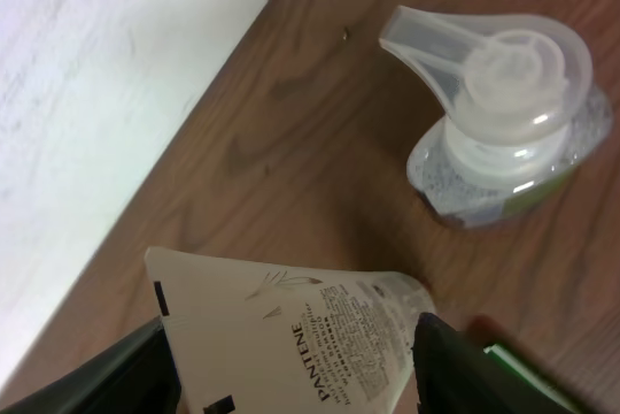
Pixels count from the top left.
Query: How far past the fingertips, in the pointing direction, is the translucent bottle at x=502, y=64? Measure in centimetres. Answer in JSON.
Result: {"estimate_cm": 3.4}
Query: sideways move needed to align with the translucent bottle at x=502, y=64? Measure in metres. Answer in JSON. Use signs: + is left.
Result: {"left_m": -0.055}
